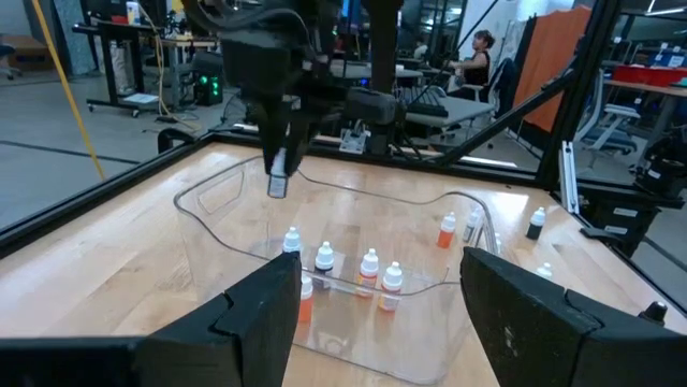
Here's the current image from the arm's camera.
For the fingertips to be even with the small white-capped bottle at (325,263), the arm must advance 220 mm.
The lateral shift required before the jaws line up with the small white-capped bottle at (325,263) is 32 mm to the left.
The gripper's vertical error to the small white-capped bottle at (325,263), expressed in its own frame, is 133 mm down.
